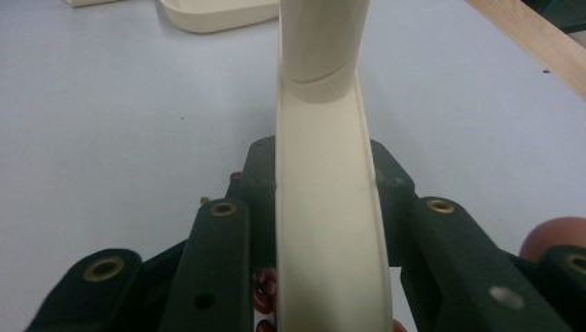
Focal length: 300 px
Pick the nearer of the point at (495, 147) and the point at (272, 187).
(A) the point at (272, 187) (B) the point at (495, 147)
A
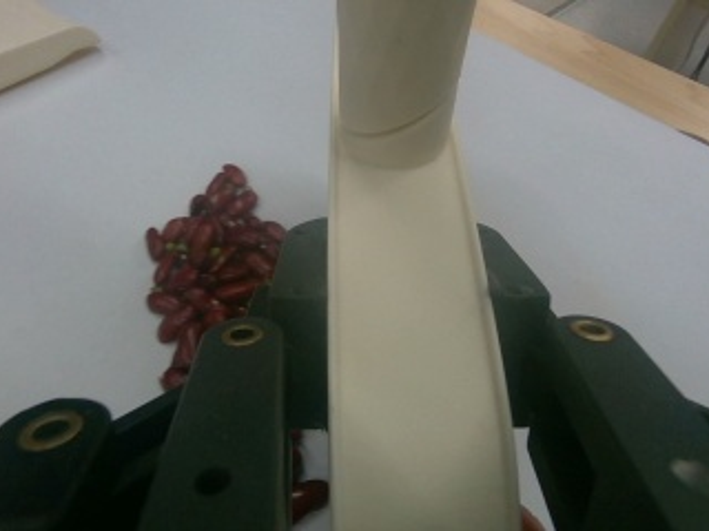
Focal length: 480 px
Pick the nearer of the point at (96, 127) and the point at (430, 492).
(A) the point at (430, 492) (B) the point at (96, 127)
A
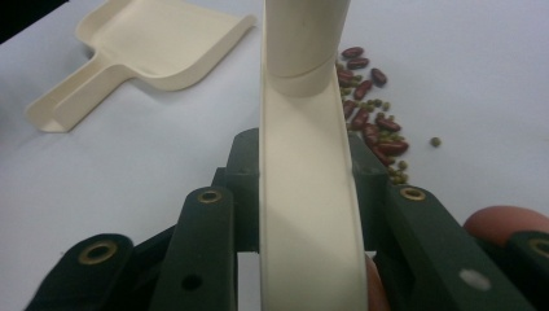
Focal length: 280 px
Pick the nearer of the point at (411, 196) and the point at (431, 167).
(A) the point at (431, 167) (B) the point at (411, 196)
B
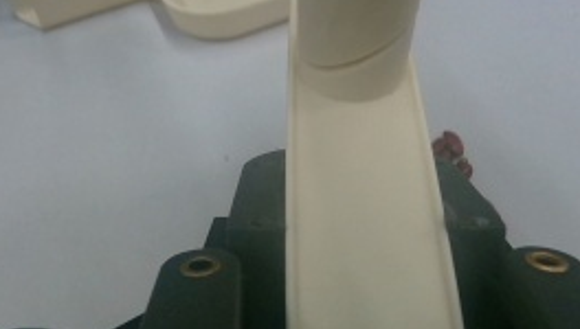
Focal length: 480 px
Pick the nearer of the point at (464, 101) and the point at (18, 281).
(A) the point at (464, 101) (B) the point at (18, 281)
B
